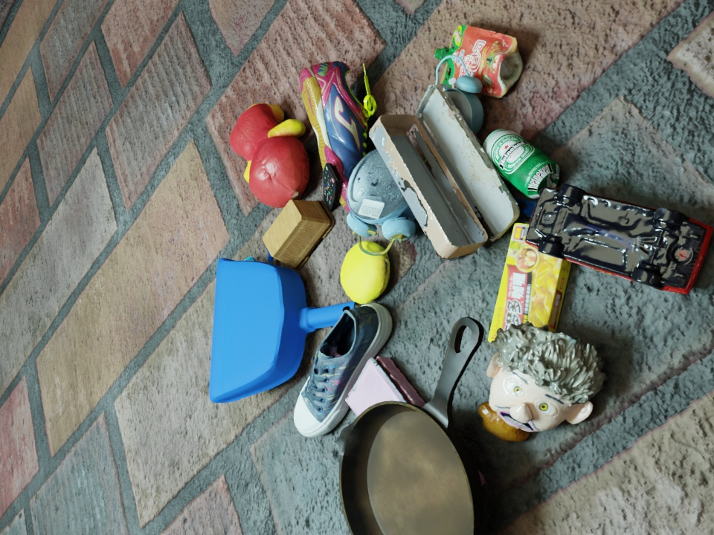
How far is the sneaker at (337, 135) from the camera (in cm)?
104.8
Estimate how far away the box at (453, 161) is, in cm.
88.2
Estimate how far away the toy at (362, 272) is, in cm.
100.9
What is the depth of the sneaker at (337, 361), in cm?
99.8
